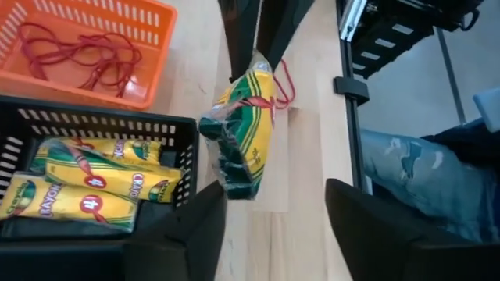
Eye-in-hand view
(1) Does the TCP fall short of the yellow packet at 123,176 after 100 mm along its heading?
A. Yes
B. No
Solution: B
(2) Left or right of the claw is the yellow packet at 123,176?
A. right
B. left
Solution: B
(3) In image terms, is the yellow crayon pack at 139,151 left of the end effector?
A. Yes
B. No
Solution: A
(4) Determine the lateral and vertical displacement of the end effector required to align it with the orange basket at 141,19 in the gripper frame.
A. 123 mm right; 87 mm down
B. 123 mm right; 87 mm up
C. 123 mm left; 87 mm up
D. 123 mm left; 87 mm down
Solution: C
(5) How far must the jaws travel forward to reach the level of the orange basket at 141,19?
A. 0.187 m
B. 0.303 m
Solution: A
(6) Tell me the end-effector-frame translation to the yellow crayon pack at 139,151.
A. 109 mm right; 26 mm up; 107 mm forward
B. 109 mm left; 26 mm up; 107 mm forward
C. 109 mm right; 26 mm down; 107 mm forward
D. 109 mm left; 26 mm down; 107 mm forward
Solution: D
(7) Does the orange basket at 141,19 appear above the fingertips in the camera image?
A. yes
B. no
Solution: A
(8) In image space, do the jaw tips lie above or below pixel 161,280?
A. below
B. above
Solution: B
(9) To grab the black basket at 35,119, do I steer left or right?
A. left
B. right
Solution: A
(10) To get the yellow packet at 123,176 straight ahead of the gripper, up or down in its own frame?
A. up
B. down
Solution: B
